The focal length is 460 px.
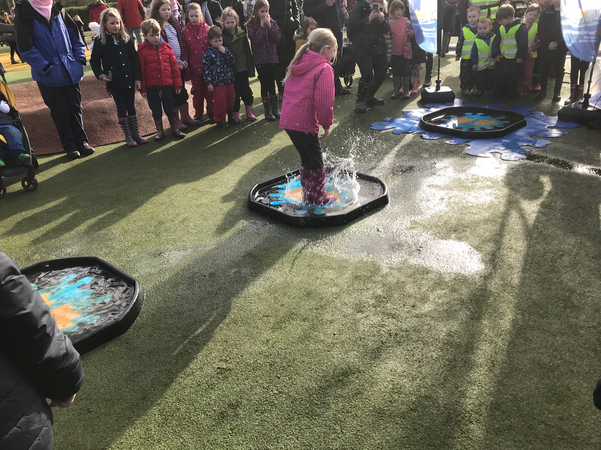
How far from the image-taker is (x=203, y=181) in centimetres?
539

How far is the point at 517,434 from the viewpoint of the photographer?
212 centimetres

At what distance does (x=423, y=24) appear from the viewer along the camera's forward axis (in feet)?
24.0

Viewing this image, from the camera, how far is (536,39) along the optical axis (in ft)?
24.6

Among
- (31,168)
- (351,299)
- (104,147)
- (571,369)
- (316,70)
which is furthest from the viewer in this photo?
(104,147)

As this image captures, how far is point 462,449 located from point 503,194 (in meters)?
2.97

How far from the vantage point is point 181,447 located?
2.21 metres

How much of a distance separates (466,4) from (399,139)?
7.70 meters

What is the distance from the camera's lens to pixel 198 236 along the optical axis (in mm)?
4184

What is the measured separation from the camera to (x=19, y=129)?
546 cm

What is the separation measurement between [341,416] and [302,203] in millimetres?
2619

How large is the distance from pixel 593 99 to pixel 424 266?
17.0 feet

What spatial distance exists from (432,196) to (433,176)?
0.55 meters

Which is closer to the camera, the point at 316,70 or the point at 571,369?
the point at 571,369

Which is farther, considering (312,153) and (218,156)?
(218,156)

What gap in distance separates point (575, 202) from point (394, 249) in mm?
1803

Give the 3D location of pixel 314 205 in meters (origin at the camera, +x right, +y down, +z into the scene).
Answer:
(0.14, -0.20, 4.59)

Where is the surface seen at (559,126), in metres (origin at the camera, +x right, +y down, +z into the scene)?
(3.48, -1.32, 6.16)

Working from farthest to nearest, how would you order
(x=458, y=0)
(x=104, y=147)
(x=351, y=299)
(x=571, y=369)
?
(x=458, y=0)
(x=104, y=147)
(x=351, y=299)
(x=571, y=369)

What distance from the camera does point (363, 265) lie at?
3.56m

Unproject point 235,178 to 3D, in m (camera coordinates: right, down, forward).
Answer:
(-0.77, -0.55, 5.42)

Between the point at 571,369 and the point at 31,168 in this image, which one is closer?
the point at 571,369

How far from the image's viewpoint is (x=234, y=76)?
7.24 meters
